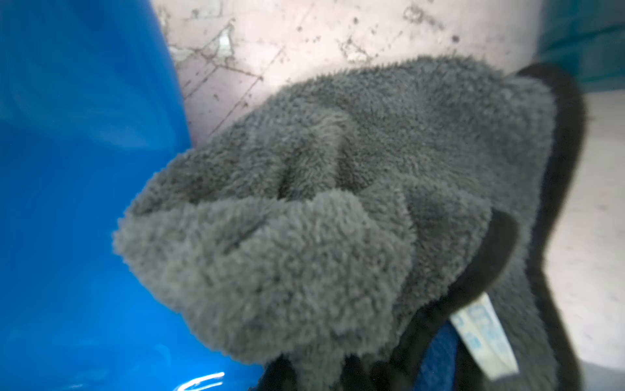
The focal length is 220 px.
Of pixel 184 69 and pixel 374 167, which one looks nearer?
pixel 374 167

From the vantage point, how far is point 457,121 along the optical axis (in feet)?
0.268

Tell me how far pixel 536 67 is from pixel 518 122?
0.076 ft

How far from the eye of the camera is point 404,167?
0.272 feet

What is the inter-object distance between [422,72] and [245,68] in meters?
0.075

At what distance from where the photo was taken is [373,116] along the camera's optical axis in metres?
0.085

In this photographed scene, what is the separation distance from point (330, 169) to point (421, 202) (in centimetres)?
3.3

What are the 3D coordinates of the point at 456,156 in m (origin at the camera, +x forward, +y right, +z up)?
(0.083, 0.056, 0.013)

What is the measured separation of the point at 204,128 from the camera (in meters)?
0.108

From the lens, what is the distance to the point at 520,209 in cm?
8.2

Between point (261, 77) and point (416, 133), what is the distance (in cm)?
7.1

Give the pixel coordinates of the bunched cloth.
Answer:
[337, 220]

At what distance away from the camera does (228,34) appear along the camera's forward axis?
100 mm

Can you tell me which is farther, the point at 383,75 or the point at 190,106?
the point at 190,106

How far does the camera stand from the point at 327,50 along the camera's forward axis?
0.095m

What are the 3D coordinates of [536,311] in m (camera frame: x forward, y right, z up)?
(0.087, 0.090, -0.043)

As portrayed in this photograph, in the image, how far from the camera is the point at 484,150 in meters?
0.081
